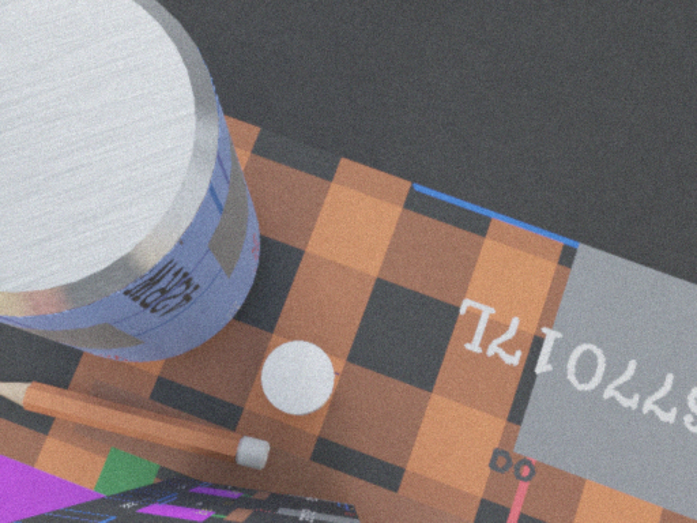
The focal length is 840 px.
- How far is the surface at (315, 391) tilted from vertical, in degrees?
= 90
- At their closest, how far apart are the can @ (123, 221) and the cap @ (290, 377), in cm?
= 1.8
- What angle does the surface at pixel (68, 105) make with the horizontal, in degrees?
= 0
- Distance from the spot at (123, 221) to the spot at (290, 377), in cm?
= 9.9
